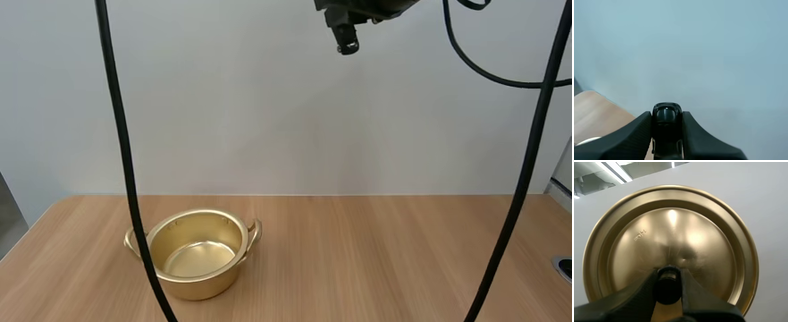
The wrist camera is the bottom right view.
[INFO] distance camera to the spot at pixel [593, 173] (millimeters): 2321
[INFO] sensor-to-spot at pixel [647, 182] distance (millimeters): 315
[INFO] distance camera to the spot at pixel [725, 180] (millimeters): 321
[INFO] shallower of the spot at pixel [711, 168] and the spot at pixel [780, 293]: spot at pixel [711, 168]
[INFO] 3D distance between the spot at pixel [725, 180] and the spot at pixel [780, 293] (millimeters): 372
